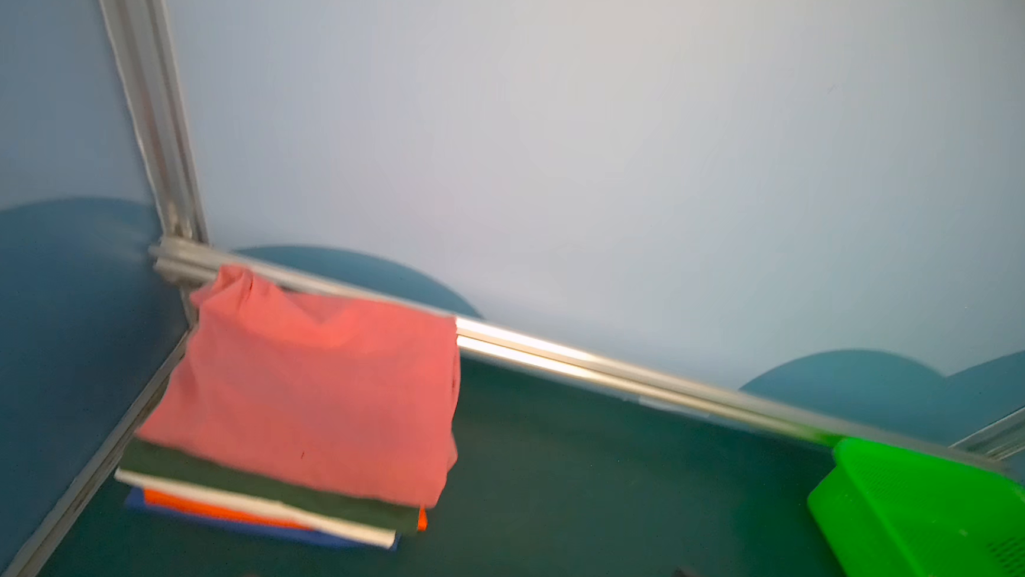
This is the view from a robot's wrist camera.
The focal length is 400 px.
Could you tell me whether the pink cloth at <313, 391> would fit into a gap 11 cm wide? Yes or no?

no

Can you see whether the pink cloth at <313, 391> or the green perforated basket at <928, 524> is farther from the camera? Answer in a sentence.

Comparing the pink cloth at <313, 391> with the green perforated basket at <928, 524>, the object at greater depth is the green perforated basket.

